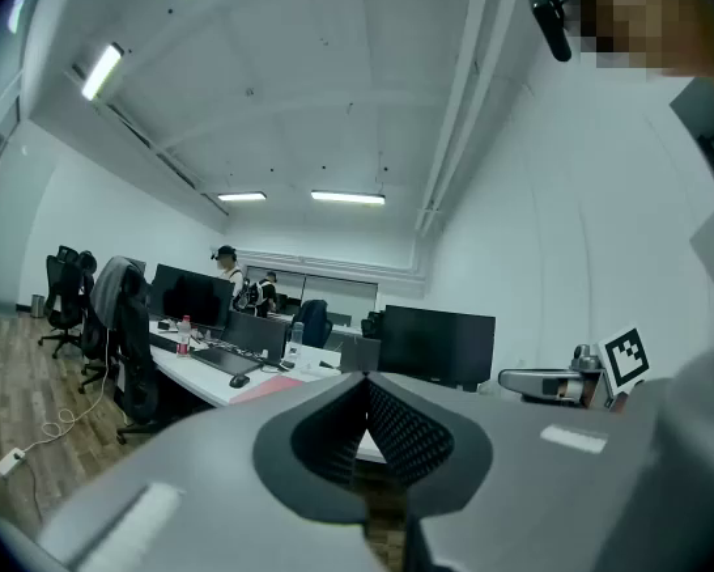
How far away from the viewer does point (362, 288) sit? 4367 mm
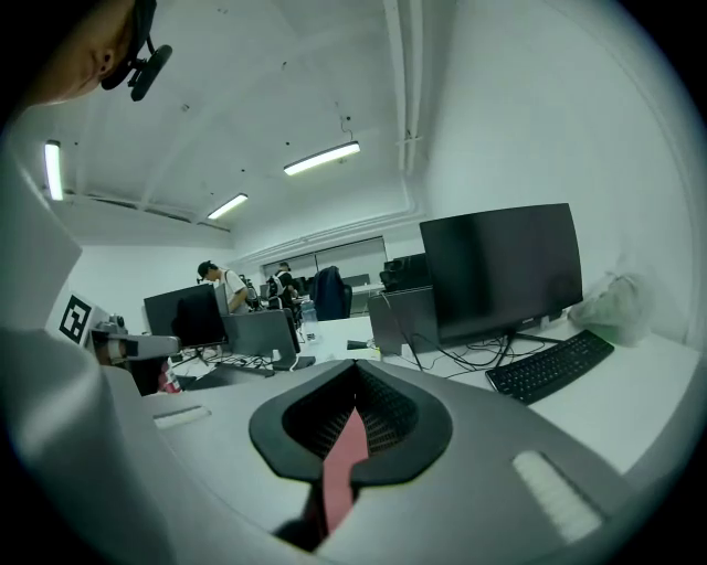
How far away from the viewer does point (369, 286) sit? 3381 mm
